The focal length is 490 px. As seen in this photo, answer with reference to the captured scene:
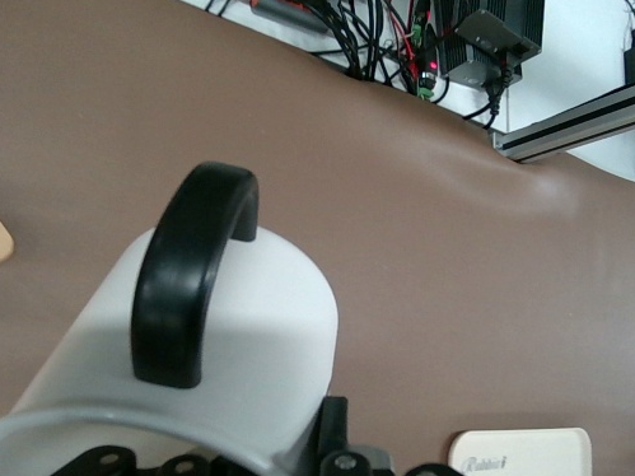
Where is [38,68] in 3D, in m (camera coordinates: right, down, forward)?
(-0.242, -0.148, 0.445)

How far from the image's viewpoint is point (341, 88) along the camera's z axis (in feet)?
2.003

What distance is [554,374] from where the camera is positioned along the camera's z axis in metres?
0.739

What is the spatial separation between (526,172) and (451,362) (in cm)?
33.9

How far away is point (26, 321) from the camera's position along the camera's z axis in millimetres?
409

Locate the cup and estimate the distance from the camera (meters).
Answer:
(213, 367), 0.126 meters

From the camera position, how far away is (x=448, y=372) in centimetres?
62.9

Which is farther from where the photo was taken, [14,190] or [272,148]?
[272,148]

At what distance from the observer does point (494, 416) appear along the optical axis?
0.660 m

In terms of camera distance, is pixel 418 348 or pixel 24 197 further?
pixel 418 348

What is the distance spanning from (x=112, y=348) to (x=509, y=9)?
67.6 cm

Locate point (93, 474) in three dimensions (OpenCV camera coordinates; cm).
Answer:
(-4.8, 5.0, 10.5)

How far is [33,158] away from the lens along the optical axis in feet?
1.415

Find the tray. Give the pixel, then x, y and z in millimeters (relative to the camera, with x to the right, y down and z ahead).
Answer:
[530, 472], at (304, 337, 676)

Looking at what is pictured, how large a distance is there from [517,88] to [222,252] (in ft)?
2.712

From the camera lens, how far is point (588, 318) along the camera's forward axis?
808mm

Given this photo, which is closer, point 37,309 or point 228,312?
point 228,312

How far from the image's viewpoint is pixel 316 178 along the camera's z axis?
573mm

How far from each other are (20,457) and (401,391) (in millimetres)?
490
